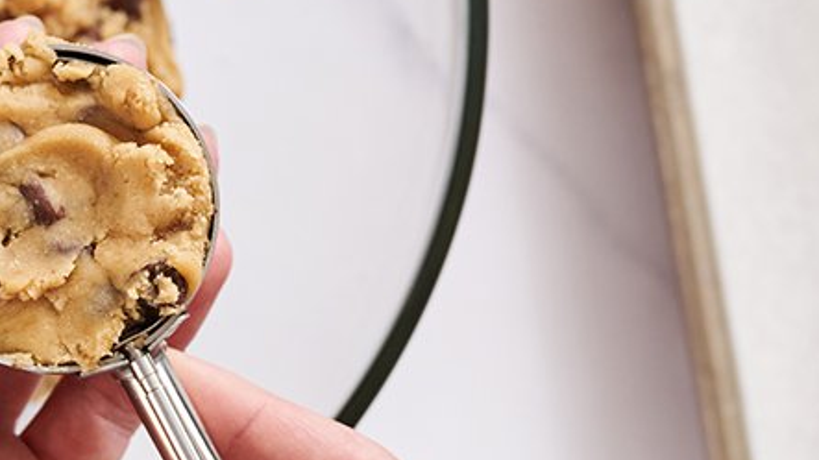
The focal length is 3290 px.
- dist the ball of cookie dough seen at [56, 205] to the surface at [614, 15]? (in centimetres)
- 17.4 centimeters.
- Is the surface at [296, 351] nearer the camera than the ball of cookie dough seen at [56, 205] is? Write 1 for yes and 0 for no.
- 0
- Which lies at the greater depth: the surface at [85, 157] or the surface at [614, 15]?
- The surface at [614, 15].
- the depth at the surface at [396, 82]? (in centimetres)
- 61.5 centimeters.
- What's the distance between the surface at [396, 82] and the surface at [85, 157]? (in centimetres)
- 13.4 centimeters.
